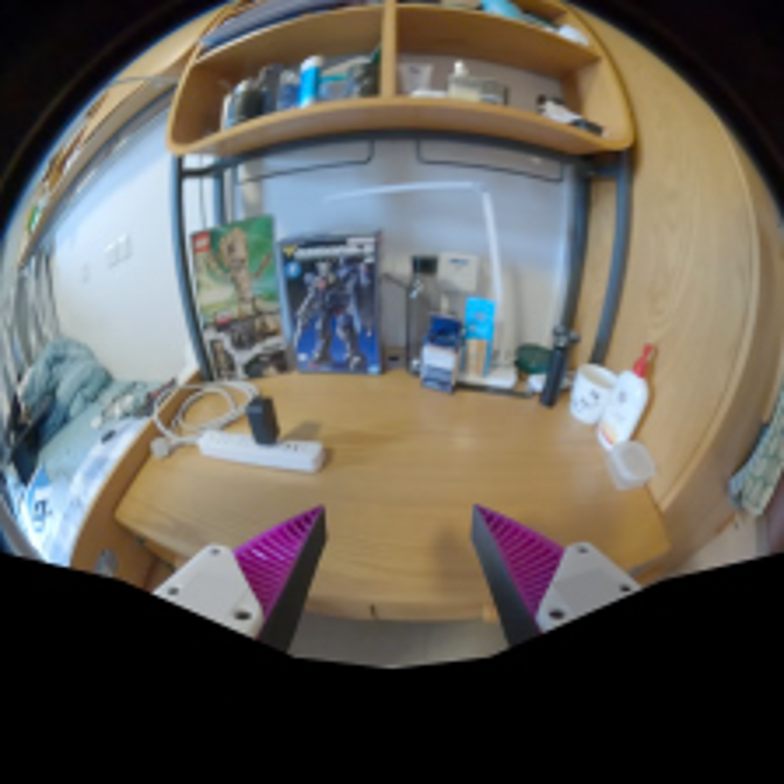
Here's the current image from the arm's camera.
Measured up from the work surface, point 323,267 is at 9.5 inches.
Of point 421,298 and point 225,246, point 421,298 is lower.
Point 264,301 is 6.9 inches above the work surface.
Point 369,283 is 8.2 inches above the work surface.
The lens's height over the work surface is 13.6 inches.
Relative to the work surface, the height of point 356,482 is 0.0 inches.
